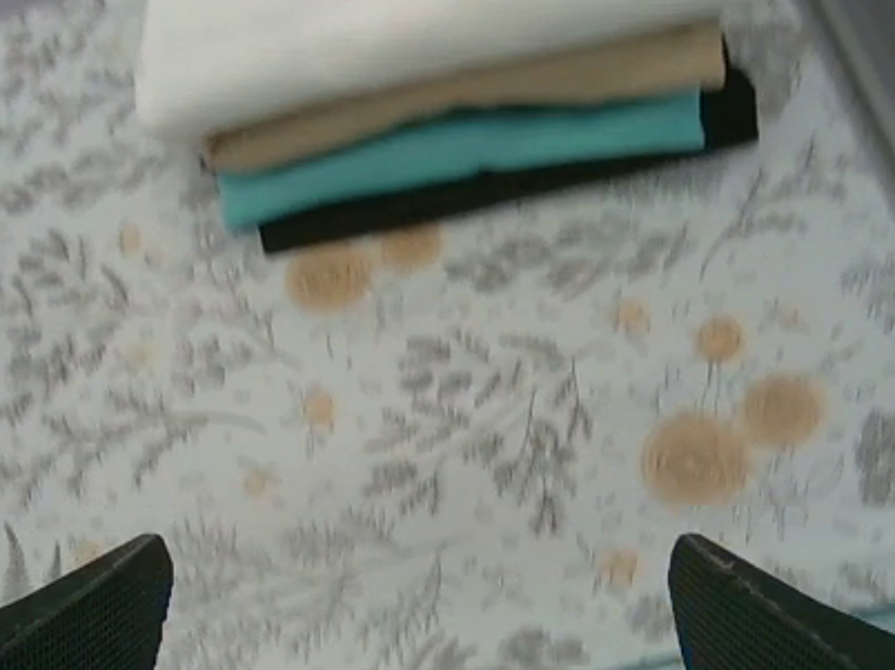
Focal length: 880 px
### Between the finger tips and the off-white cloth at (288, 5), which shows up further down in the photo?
In the photo, the finger tips appear further down.

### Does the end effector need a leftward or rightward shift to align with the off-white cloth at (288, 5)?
Pretty sure it's left.

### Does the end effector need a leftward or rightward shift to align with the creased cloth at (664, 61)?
Pretty sure it's right.

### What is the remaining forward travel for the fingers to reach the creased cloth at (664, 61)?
Approx. 24.5 centimetres.

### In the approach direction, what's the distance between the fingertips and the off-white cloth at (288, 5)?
26.2 centimetres forward.

